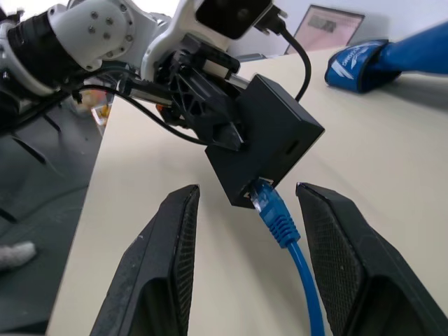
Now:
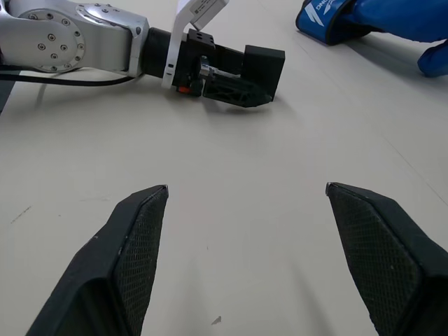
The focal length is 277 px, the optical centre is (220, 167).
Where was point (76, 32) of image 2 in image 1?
moved
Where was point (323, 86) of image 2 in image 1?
[367, 134]
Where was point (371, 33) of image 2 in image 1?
[402, 76]
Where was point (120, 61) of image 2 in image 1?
moved
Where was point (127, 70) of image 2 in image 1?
moved
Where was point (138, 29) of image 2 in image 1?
moved
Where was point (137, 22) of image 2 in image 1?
moved
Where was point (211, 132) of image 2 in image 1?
hidden
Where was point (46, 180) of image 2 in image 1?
hidden
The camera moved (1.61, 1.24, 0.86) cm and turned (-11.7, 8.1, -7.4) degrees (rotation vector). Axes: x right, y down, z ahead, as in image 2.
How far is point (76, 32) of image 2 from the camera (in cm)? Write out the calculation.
Match in image 1: it moved, so can't triangulate
Estimated depth ≈ 25.7 cm
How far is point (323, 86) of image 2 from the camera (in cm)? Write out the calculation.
Match in image 1: (367, 134)
Lens distortion: small
Without the rotation = (367, 134) rotated by (11.7, -8.1, 7.4) degrees = (331, 95)
Parallax in y = 95 - 86 = 9 px, too small to triangulate
Estimated depth ≈ 39.6 cm
